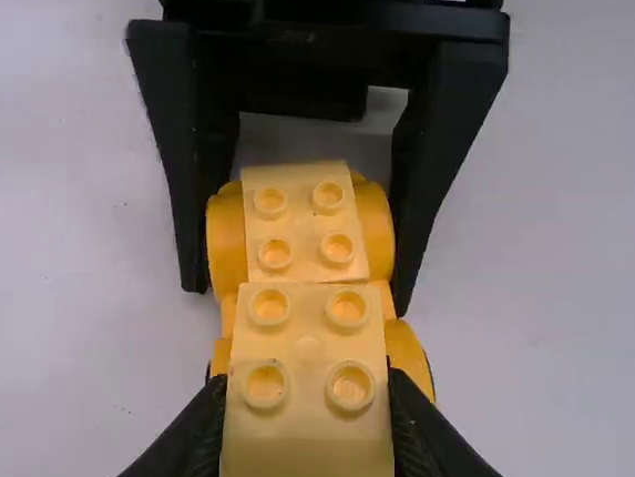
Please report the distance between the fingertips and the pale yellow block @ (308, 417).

0.014 metres

